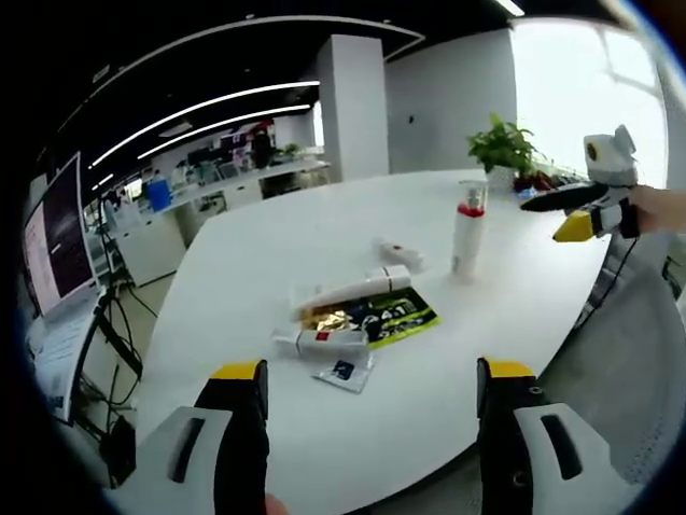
> Which is nearest the camera out of the spot at (x=331, y=450) and the spot at (x=381, y=397)?
the spot at (x=331, y=450)
> Say which is more distant from the camera: the spot at (x=388, y=286) or the spot at (x=325, y=242).
the spot at (x=325, y=242)
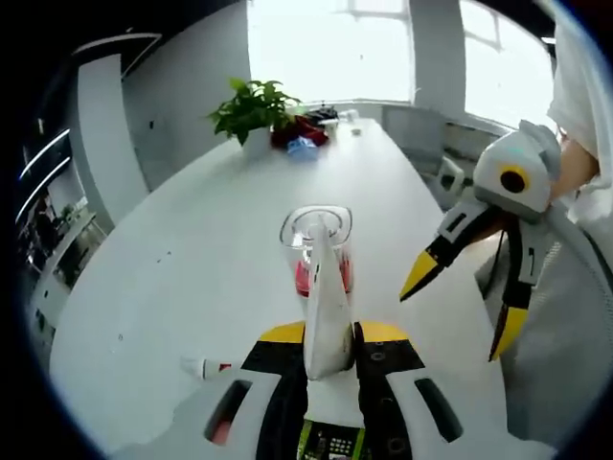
> Which is nearest the camera out of the spot at (x=372, y=70) and the spot at (x=264, y=124)?
the spot at (x=264, y=124)
> Say which is more distant from the camera: the spot at (x=317, y=82) or the spot at (x=282, y=288).
the spot at (x=317, y=82)
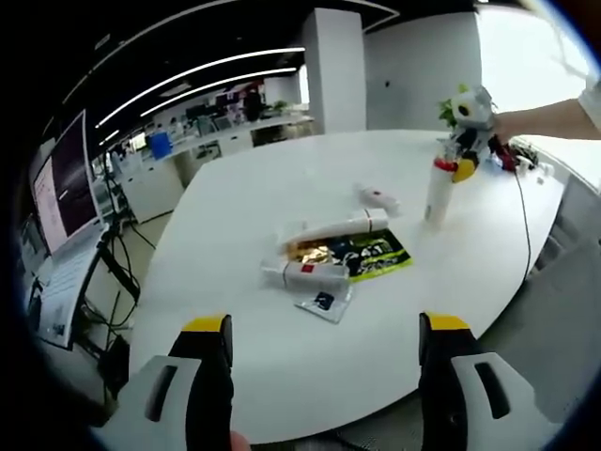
> Which is nearest the camera out of the spot at (x=235, y=274) and the spot at (x=256, y=198)?
the spot at (x=235, y=274)
> Say which is more distant from the camera: the spot at (x=490, y=231) or the spot at (x=377, y=385).
the spot at (x=490, y=231)
